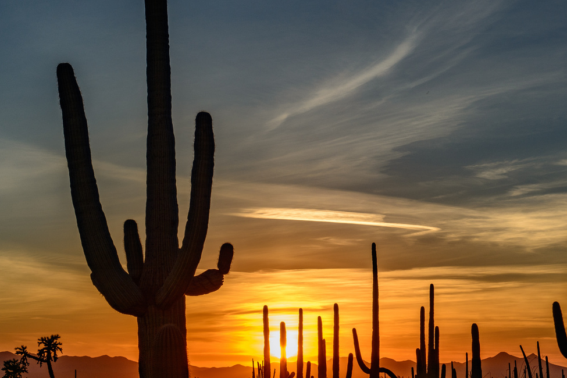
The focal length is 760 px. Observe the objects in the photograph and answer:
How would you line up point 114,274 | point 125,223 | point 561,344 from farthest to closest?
point 561,344
point 125,223
point 114,274

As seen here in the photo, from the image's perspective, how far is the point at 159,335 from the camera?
428 inches

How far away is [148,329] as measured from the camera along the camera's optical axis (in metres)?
11.1

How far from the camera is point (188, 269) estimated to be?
1092 centimetres

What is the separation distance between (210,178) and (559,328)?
17737mm

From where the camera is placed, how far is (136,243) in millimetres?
12443

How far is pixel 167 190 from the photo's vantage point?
11.4m

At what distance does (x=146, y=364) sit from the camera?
11030 mm

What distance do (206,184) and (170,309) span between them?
193 cm

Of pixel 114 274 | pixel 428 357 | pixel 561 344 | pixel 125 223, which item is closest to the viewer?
pixel 114 274

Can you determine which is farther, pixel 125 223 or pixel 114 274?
pixel 125 223

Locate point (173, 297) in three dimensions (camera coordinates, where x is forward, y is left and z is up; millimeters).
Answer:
(10914, 1566, -1549)

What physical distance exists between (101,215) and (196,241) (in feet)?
4.82

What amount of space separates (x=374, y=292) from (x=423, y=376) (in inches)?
165

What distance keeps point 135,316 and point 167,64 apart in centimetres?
391

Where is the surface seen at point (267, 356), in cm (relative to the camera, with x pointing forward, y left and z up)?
(3261, 69, -720)

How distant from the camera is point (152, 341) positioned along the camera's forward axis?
10952 millimetres

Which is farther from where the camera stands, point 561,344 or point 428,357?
point 428,357

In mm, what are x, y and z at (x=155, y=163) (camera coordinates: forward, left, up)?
(11444, 1905, 376)

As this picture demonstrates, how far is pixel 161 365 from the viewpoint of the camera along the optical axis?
10753mm

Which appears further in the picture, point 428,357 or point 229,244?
point 428,357

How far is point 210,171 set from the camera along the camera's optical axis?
11.7m

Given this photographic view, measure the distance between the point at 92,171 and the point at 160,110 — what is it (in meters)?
1.36
